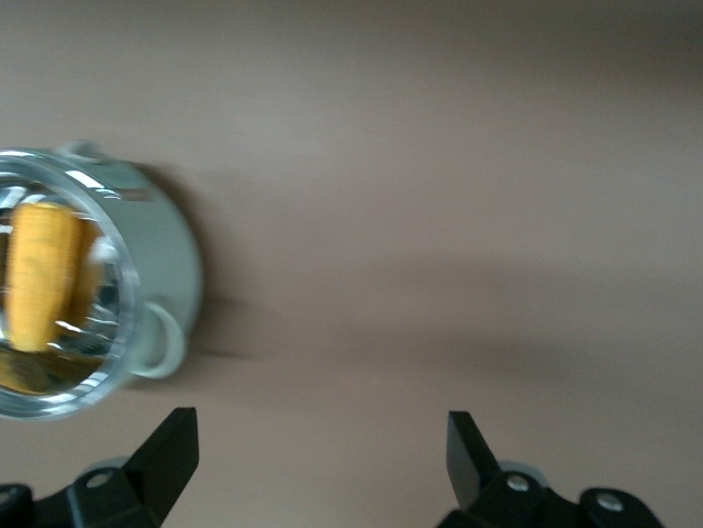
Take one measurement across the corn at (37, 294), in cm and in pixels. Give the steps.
Actual size ≈ 14.4 cm
Edges: (31, 351), (49, 203)
Size in the image = sqrt((49 - 31)^2 + (351 - 203)^2) = 149 px
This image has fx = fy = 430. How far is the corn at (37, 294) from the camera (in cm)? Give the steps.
Depth = focal length * actual size / size in the image = 430 * 14.4 / 149 = 41.6 cm
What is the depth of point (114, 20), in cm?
45.8
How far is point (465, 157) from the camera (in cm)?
44.3
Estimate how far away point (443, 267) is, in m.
0.464
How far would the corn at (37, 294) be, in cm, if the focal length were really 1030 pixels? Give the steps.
Depth = focal length * actual size / size in the image = 1030 * 14.4 / 149 = 99.5 cm
